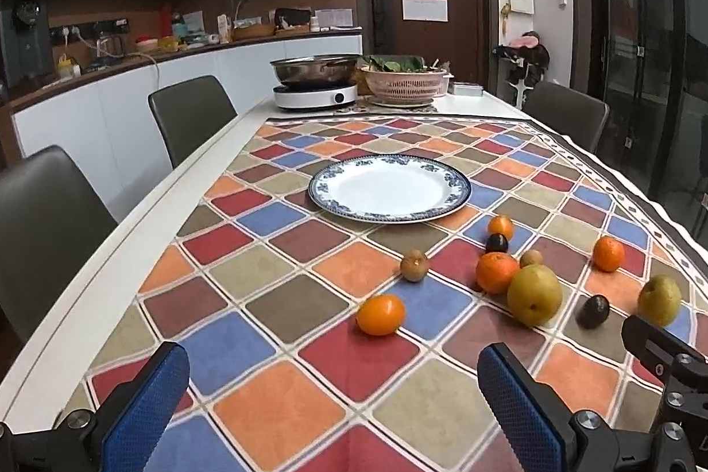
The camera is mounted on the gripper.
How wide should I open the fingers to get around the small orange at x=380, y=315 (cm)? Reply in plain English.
To fit around the small orange at x=380, y=315, the fingers should spread 3.7 centimetres.
